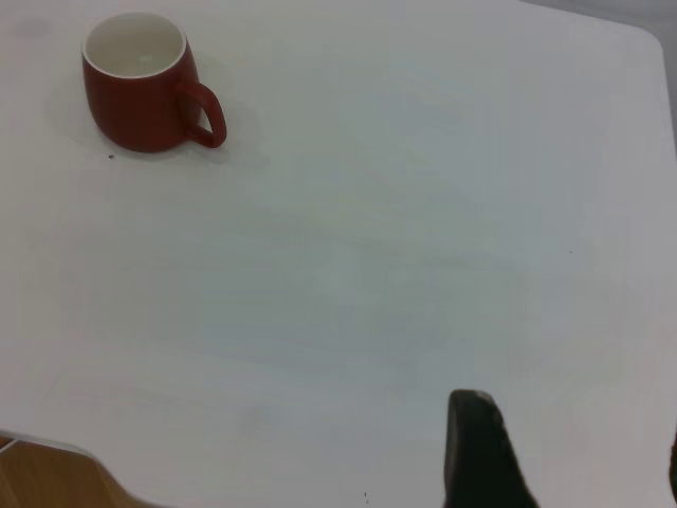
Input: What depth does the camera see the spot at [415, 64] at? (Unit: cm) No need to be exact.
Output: 67 cm.
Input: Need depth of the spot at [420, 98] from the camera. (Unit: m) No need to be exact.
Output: 0.65 m.
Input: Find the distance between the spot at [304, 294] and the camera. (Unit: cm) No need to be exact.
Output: 52 cm.
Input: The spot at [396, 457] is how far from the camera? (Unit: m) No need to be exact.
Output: 0.46 m.
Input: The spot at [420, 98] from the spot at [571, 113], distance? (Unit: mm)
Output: 154 mm.
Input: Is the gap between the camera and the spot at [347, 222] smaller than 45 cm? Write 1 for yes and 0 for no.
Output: 0
